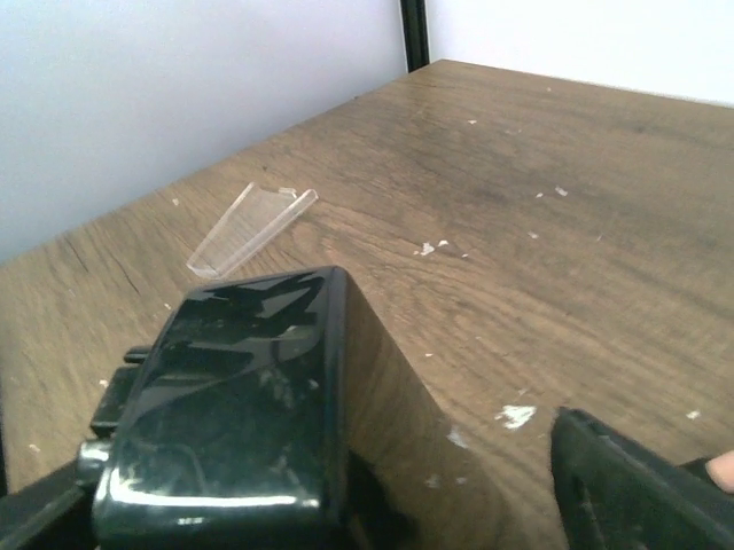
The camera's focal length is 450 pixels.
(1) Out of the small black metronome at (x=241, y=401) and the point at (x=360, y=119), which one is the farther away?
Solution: point at (x=360, y=119)
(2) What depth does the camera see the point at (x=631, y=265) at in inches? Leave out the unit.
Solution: 12.7
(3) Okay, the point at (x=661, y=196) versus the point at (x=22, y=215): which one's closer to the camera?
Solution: point at (x=661, y=196)
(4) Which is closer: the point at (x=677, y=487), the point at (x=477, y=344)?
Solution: point at (x=677, y=487)
